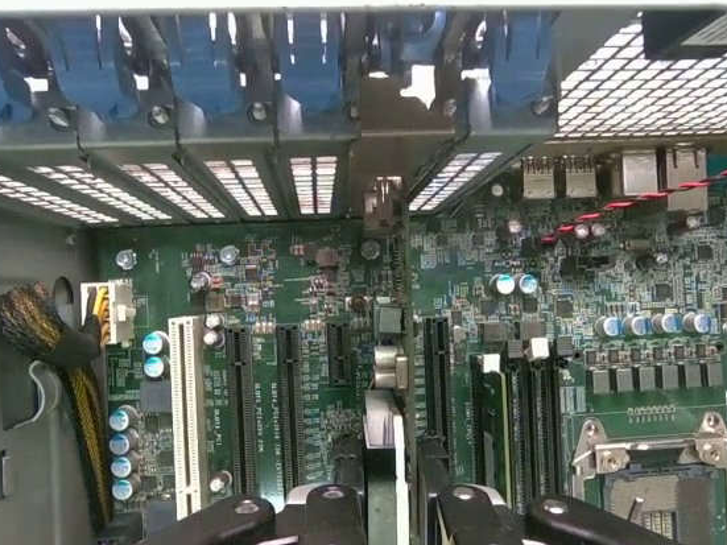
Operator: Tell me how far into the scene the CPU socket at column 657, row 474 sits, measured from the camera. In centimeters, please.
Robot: 22.1 centimeters.
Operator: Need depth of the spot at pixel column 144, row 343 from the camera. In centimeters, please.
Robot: 20.2 centimeters.
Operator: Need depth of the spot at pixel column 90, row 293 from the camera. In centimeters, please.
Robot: 18.6 centimeters.
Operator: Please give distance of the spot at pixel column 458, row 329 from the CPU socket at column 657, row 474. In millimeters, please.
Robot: 108 millimeters.
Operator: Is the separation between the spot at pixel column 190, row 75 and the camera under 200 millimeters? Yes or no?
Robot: Yes.
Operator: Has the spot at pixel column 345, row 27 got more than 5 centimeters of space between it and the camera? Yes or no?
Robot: Yes.
